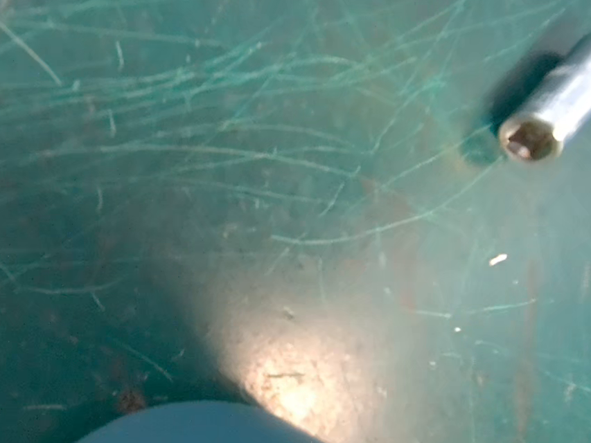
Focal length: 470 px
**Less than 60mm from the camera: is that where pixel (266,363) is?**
No

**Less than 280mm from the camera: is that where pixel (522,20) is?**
Yes

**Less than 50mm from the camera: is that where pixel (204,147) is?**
No

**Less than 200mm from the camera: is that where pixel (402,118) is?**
Yes

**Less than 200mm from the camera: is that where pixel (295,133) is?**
Yes

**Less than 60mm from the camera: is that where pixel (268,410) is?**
No

